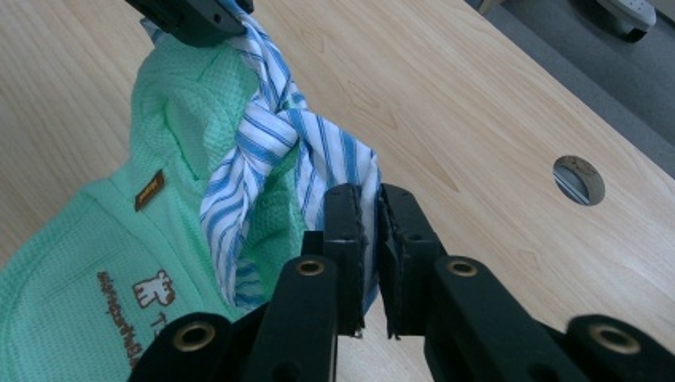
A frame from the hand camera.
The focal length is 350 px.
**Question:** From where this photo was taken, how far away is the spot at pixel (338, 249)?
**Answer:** 0.073 m.

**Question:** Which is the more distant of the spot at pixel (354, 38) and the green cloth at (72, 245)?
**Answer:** The spot at pixel (354, 38).

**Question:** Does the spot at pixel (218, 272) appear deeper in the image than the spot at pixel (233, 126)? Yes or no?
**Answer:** No.

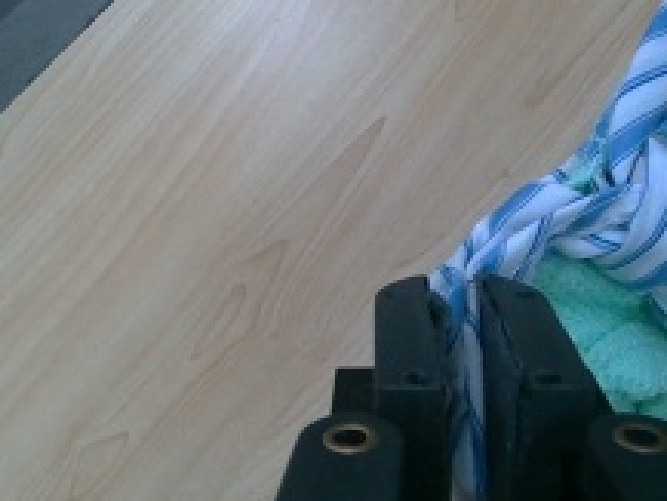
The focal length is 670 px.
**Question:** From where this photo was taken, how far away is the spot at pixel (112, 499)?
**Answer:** 0.249 m.

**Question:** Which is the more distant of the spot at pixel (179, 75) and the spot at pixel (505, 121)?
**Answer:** The spot at pixel (179, 75).

